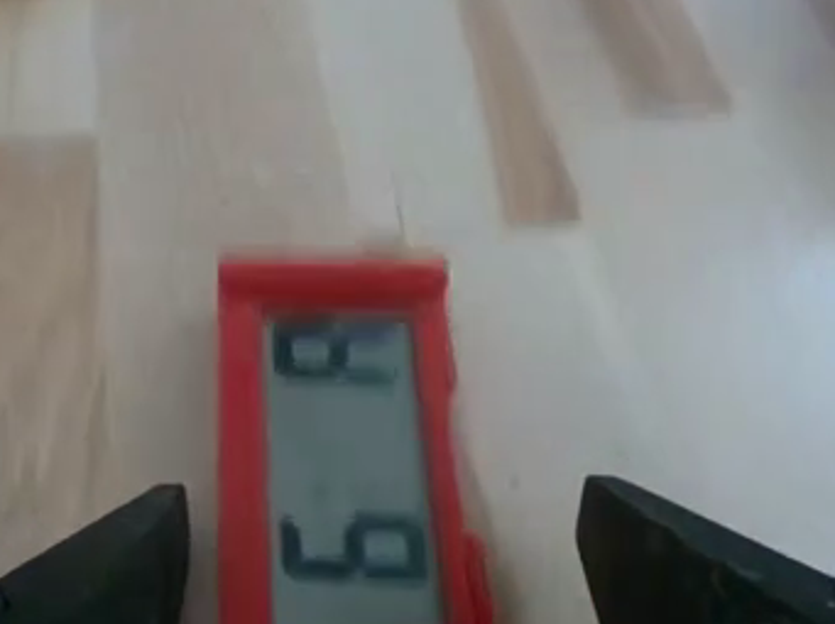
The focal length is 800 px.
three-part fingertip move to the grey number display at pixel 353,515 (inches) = 0.2 left; 0.1 up; 0.1 back
